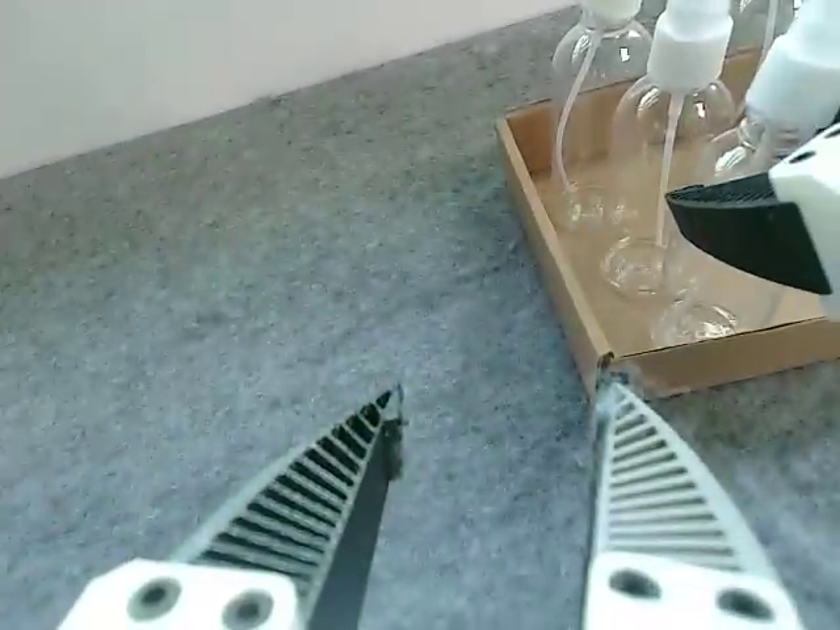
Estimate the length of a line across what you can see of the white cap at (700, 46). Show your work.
Physical size ≈ 2.2 cm
Edges: (653, 36), (727, 52)
Apparent size = sqrt((727 - 653)^2 + (52 - 36)^2) = 76 px
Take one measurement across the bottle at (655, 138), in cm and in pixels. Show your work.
Physical size ≈ 3.2 cm
Edges: (613, 120), (698, 157)
Apparent size = sqrt((698 - 613)^2 + (157 - 120)^2) = 93 px
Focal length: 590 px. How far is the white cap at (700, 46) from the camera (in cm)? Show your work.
Depth = focal length * physical size / apparent size = 590 * 2.2 / 76 = 17.1 cm
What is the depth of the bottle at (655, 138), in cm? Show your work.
Depth = focal length * physical size / apparent size = 590 * 3.2 / 93 = 20.3 cm
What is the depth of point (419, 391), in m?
0.260
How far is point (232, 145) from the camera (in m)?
0.400
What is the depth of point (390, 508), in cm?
23.1
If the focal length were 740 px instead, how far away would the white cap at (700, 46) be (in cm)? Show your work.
Depth = focal length * physical size / apparent size = 740 * 2.2 / 76 = 21.4 cm
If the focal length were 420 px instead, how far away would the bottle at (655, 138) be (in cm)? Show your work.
Depth = focal length * physical size / apparent size = 420 * 3.2 / 93 = 14.5 cm
